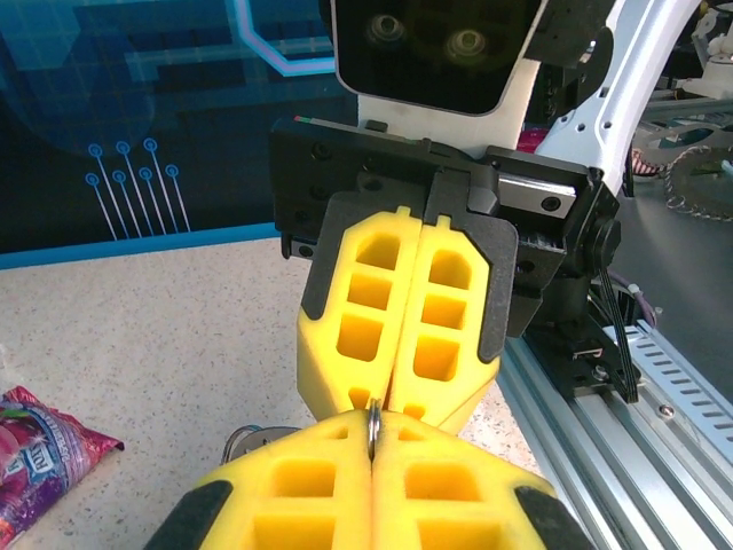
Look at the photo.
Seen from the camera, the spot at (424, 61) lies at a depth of 10.3 cm.
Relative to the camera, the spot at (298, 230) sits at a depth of 16.3 cm.
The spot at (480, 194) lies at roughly 12.5 cm from the camera.
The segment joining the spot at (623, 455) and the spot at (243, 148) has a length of 56.5 cm.
